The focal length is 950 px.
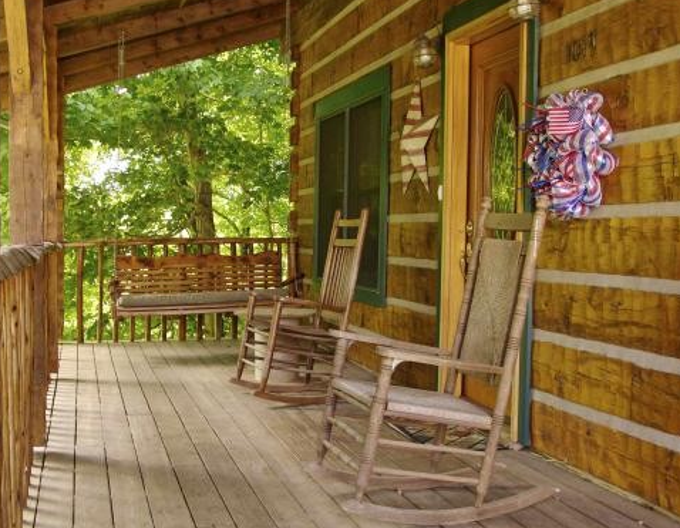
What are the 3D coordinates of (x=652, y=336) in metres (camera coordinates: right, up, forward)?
(1.09, -0.26, 3.42)

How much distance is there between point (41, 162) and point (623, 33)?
238 centimetres

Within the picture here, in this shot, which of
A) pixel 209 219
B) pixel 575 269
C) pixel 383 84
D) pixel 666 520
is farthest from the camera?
pixel 209 219

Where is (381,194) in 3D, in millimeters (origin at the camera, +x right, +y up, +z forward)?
(277, 464, 6379)

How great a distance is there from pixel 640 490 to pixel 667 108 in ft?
4.44

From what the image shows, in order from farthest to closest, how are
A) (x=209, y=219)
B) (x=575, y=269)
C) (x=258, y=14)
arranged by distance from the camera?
1. (x=209, y=219)
2. (x=258, y=14)
3. (x=575, y=269)

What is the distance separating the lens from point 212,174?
12.1 meters

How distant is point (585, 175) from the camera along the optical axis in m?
3.69

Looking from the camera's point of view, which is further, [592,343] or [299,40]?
[299,40]

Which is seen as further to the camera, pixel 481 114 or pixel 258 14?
pixel 258 14

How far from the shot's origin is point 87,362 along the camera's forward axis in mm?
7319

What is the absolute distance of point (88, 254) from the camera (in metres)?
14.0

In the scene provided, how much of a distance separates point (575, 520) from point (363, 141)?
414 centimetres

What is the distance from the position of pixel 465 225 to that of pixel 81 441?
229cm

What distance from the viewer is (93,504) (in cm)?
338

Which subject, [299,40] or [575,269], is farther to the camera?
[299,40]

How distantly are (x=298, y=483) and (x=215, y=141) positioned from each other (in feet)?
28.3

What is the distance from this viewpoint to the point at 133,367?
7.03 m

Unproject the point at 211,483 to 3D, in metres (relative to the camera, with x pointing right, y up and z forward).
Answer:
(-0.50, -0.86, 3.69)

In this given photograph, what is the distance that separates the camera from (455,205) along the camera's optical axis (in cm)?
514

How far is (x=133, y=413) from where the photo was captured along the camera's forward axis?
5.15 metres

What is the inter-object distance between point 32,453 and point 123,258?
493 centimetres

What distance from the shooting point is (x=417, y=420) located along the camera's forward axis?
3.30 m
